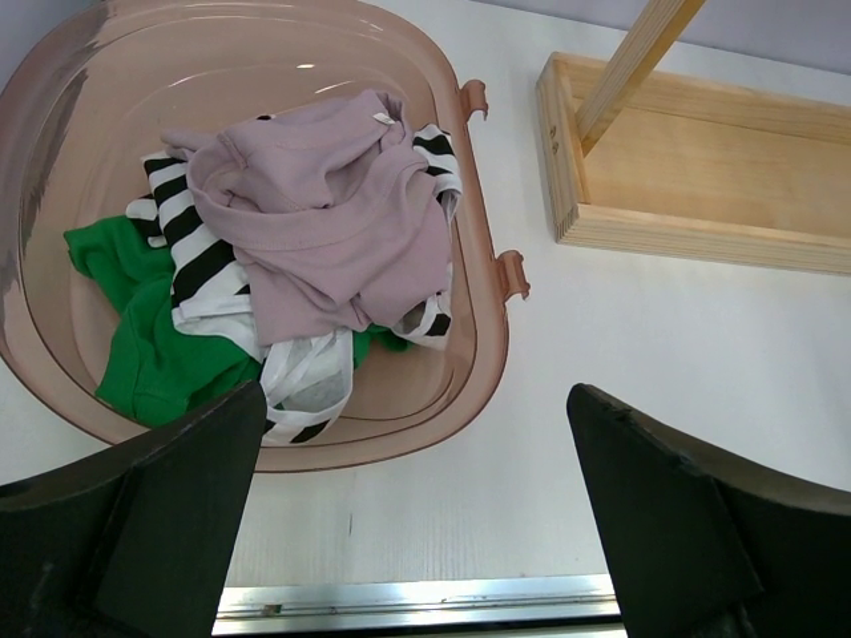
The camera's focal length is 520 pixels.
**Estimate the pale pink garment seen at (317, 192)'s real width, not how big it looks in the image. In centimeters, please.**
14.9

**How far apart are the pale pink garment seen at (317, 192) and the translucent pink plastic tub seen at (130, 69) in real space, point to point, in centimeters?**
25.6

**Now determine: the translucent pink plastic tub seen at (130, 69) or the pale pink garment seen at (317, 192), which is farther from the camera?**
translucent pink plastic tub

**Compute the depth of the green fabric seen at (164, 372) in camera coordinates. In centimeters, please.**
32.4

